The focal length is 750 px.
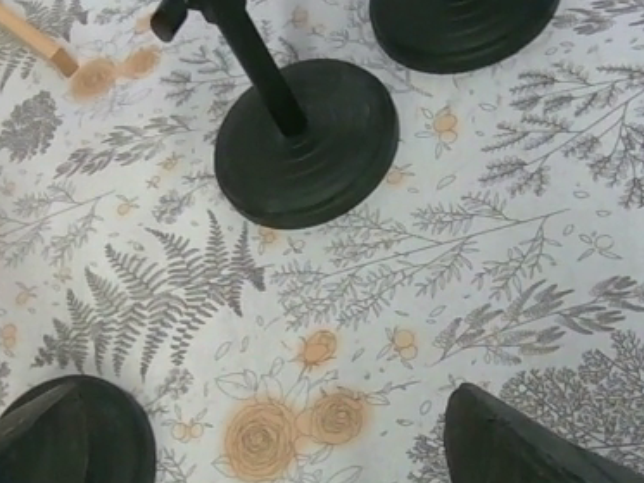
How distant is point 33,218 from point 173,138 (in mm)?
112

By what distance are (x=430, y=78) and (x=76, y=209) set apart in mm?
242

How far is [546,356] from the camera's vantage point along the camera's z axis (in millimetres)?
351

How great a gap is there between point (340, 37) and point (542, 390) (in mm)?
261

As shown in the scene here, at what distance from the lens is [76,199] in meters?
0.497

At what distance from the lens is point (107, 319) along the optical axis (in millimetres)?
440

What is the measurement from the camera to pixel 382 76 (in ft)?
1.518

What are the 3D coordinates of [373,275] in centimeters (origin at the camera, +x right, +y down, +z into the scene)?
(2.7, 1.8, 39.9)

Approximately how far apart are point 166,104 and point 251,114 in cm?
8.6

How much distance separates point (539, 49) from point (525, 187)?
0.089m

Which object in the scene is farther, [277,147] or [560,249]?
[277,147]

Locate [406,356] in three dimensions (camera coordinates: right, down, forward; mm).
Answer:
(42, 57, 372)

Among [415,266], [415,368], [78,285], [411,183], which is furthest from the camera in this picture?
[78,285]

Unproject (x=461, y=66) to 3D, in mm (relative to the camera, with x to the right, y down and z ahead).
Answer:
(79, -99, 442)

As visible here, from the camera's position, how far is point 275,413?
0.378 m

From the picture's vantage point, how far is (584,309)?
356 mm

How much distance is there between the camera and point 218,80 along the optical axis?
1.662 feet

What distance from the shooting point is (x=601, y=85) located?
1.352 feet

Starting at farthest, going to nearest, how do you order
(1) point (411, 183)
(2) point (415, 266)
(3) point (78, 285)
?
(3) point (78, 285), (1) point (411, 183), (2) point (415, 266)

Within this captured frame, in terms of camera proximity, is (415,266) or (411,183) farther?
(411,183)

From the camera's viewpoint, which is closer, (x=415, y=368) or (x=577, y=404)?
(x=577, y=404)

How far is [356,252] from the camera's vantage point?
409 millimetres

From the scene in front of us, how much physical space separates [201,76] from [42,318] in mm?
194
